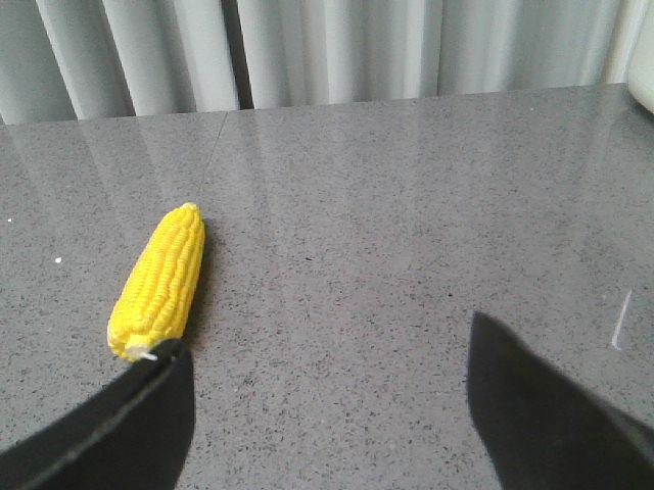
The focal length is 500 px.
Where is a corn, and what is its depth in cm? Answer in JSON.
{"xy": [150, 310], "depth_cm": 33.8}
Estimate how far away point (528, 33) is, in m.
0.692
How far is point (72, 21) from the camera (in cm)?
67.1
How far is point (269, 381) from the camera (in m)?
0.341
